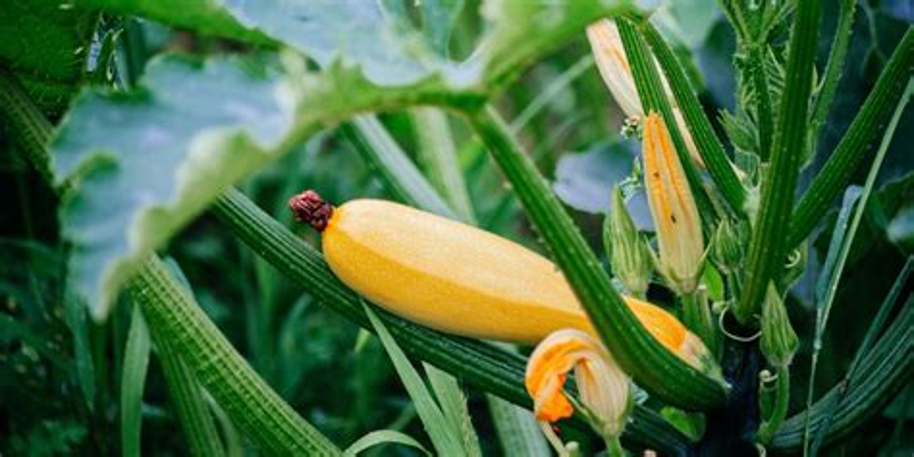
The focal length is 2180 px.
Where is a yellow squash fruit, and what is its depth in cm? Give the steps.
Location: (459, 276)
Opposite edges: (297, 218), (691, 349)
Size in the image = sqrt((691 - 297)^2 + (349 - 218)^2) = 415 px
Real size: about 20.5 cm
Depth = focal length * real size / size in the image = 2180 * 20.5 / 415 = 107.7 cm
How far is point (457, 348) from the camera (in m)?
1.096
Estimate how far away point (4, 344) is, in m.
1.294
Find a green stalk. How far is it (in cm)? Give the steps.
Location: (594, 282)
Opposite edges: (471, 112), (691, 409)
Size in the image = sqrt((691 - 471)^2 + (409 - 112)^2) = 370 px
Real size: about 15.8 cm
Depth = focal length * real size / size in the image = 2180 * 15.8 / 370 = 93.1 cm
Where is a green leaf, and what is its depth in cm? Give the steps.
Location: (188, 151)
Opposite edges: (60, 216), (438, 85)
Size in the image = sqrt((438 - 60)^2 + (216 - 85)^2) = 400 px
Real size: about 15.0 cm
Depth = focal length * real size / size in the image = 2180 * 15.0 / 400 = 81.8 cm
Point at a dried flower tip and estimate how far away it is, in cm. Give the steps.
Location: (672, 209)
Opposite edges: (652, 112), (689, 292)
Size in the image = sqrt((689 - 652)^2 + (292 - 112)^2) = 184 px
Real size: about 8.6 cm
Depth = focal length * real size / size in the image = 2180 * 8.6 / 184 = 101.9 cm
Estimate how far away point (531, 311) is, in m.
1.069
